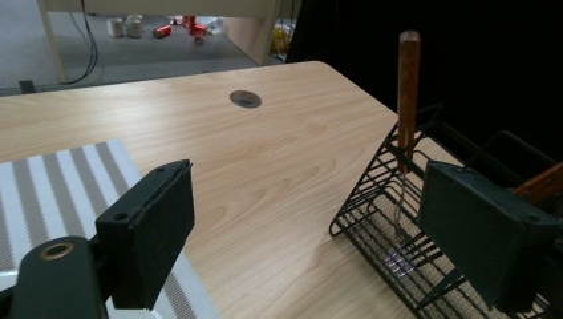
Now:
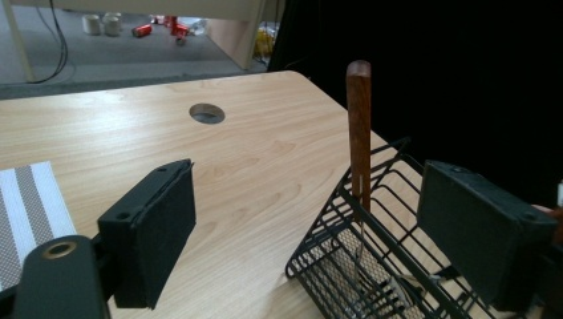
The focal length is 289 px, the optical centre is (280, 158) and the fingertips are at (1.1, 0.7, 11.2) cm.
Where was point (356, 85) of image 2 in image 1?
[408, 49]
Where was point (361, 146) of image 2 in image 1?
[409, 102]
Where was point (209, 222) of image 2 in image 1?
[258, 190]
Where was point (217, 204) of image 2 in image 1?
[263, 175]
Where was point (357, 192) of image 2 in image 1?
[403, 145]
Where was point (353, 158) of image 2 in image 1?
[401, 113]
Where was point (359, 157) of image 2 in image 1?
[406, 112]
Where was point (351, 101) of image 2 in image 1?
[402, 62]
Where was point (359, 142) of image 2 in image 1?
[407, 98]
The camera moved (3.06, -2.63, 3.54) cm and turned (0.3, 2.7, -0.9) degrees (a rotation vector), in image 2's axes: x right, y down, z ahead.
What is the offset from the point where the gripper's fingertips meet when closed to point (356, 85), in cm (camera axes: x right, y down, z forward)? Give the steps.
Same point in image 1: (408, 49)
Lens distortion: small
Without the rotation = (408, 49) rotated by (-0.3, -2.7, 0.9) degrees = (393, 55)
Parallax in x = 393 − 356 = 37 px
Pixels from centre = 393 − 280 = 113 px
Depth = (focal length × move right − pixels from centre × move ahead) / parallax = (289 × 3.06 − 113 × 3.54) / 37 = (884.34 − 400.02) / 37 = 484.32 / 37 = 13.1 cm
Right of the camera = (x − centre x) × depth / focal length = (356 − 280) × 13.1 / 289 = 3.4 cm
Down from the camera = (y − centre y) × depth / focal length = (85 − 158) × 13.1 / 289 = -3.3 cm
From the fingertips = (right, down, depth) − fingertips = (3.4, -3.3, 13.1) − (1.1, 0.7, 11.2) = (2.3, -4.0, 1.9) cm
Would the fingertips close on that exact spot? no
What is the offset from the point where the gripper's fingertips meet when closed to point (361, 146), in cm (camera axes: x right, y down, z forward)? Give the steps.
Same point in image 1: (409, 102)
Lens distortion: small
Without the rotation = (409, 102) rotated by (-0.3, -2.7, 0.9) degrees = (394, 107)
Parallax in y = 107 − 146 = -39 px
Pixels from centre = 107 − 158 = -51 px
Depth = (focal length × move down − pixels from centre × move ahead) / parallax = (289 × (-2.63) − (-51) × 3.54) / (-39) = (-760.07 − (-180.54)) / (-39) = -579.53 / (-39) = 14.9 cm
Right of the camera = (x − centre x) × depth / focal length = (361 − 280) × 14.9 / 289 = 4.2 cm
Down from the camera = (y − centre y) × depth / focal length = (146 − 158) × 14.9 / 289 = -0.6 cm
From the fingertips = (right, down, depth) − fingertips = (4.2, -0.6, 14.9) − (1.1, 0.7, 11.2) = (3.1, -1.3, 3.7) cm
Would the fingertips close on that exact spot? no
